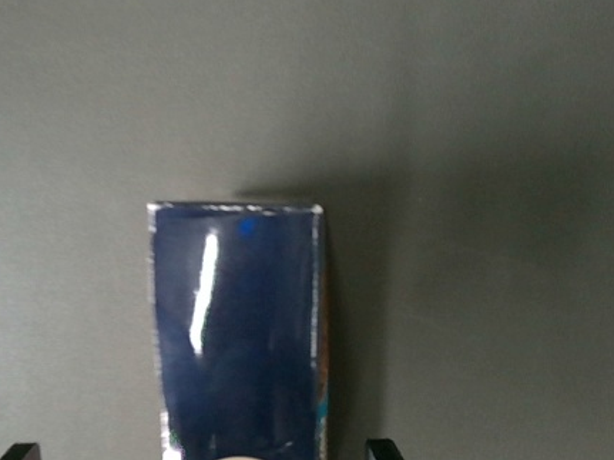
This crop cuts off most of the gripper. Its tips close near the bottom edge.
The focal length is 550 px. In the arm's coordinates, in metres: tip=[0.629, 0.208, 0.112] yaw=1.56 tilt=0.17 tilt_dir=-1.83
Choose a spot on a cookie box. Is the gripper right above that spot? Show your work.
Cookie box: at (238, 400)
Spot straight below the gripper: (205, 426)
Gap right in the picture ≈ 0.011 m
Gap up in the picture ≈ 0.009 m
Picture right, in the arm's axes = (cos(yaw), sin(yaw)) = (cos(1.56), sin(1.56)) = (0.011, 1.000)
Picture up, in the arm's axes = (-sin(yaw), cos(yaw)) = (-1.000, 0.011)
Move = gap right * picture right + gap up * picture up = 0.011 * (0.011, 1.000) + 0.009 * (-1.000, 0.011) = (-0.009, 0.011) m
Target = tip + move = (0.629, 0.208) + (-0.009, 0.011) = (0.620, 0.219) m
Length of the move = sqrt((-0.009)^2 + 0.011^2) = 0.014 m
Lined up (within 0.02 m)? 0.014 < 0.02, so yes
